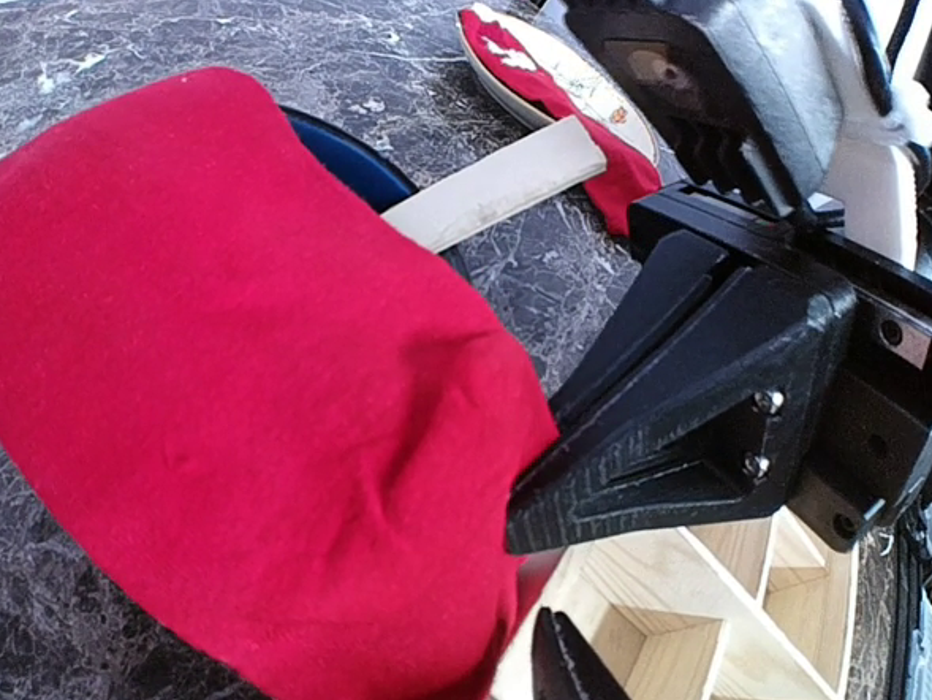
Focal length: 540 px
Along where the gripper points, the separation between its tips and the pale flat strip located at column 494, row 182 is 5.1 cm.
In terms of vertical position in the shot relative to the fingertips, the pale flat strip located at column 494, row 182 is further up.
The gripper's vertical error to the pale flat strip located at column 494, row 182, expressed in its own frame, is 7.2 cm up.
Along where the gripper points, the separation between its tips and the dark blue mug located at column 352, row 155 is 6.1 cm.
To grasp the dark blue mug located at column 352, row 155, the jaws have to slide left.
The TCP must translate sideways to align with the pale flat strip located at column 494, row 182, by 0.9 cm to the right.
